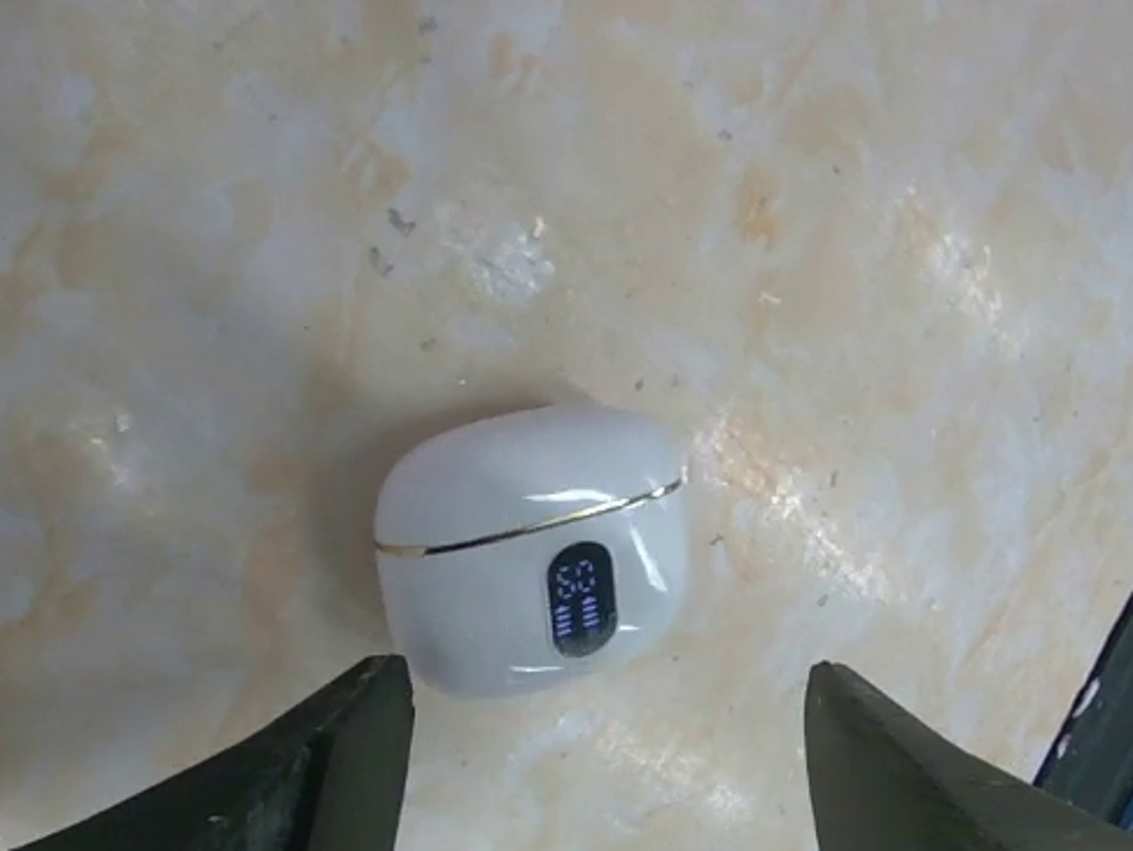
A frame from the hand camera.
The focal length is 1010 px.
1. need width of the white charging case at pixel column 530, row 507
A. 99 mm
B. 52 mm
B
